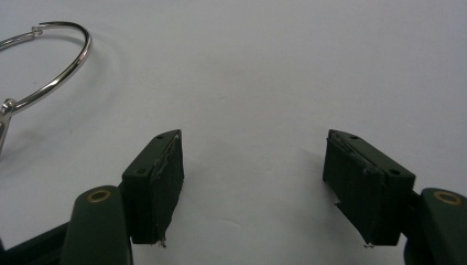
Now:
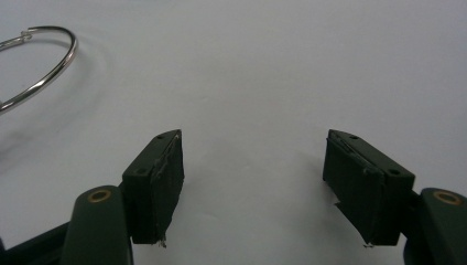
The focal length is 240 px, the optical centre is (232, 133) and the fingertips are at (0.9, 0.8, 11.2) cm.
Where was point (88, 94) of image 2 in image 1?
[102, 93]
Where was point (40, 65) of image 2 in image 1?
[52, 62]
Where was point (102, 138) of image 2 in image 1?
[116, 139]
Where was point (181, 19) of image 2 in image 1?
[193, 16]
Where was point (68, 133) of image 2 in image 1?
[82, 133]
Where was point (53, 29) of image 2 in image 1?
[65, 25]
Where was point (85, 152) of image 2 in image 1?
[98, 154]
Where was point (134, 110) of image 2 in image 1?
[148, 110]
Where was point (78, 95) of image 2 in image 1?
[92, 94]
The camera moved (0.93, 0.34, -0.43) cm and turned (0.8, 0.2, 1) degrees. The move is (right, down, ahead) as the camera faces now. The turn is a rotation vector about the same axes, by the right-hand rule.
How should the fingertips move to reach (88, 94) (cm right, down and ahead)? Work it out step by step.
In image 1: (102, 93)
Lens distortion: small
Without the rotation = (102, 93) rotated by (-0.8, -0.2, -1) degrees = (101, 99)
Parallax in x = 101 - 88 = 13 px
Pixels from centre = 101 - 232 = -131 px
Depth = (focal length * move right - pixels from centre * move ahead) / parallax = (240 * 0.93 - (-131) * (-0.43)) / 13 = (223.2 - 56.33) / 13 = 166.87 / 13 = 12.8 cm
Right of the camera = (x - centre x) * depth / focal length = (88 - 232) * 12.8 / 240 = -7.7 cm
Down from the camera = (y - centre y) * depth / focal length = (94 - 133) * 12.8 / 240 = -2.1 cm
From the fingertips = (right, down, depth) - fingertips = (-7.7, -2.1, 12.8) - (0.9, 0.8, 11.2) = (-8.6, -2.9, 1.6) cm
Between the fingers? no
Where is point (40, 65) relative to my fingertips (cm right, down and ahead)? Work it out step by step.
In image 1: (52, 62)
Lens distortion: small
Without the rotation = (52, 62) rotated by (-0.8, -0.2, -1) degrees = (50, 69)
Parallax in x = 50 - 40 = 10 px
Pixels from centre = 50 - 232 = -182 px
Depth = (focal length * move right - pixels from centre * move ahead) / parallax = (240 * 0.93 - (-182) * (-0.43)) / 10 = (223.2 - 78.26) / 10 = 144.94 / 10 = 14.5 cm
Right of the camera ≈ -11.8 cm
Down from the camera ≈ -4.1 cm
From the fingertips = (right, down, depth) - fingertips = (-11.8, -4.1, 14.5) - (0.9, 0.8, 11.2) = (-12.7, -4.9, 3.3) cm
Between the fingers? no
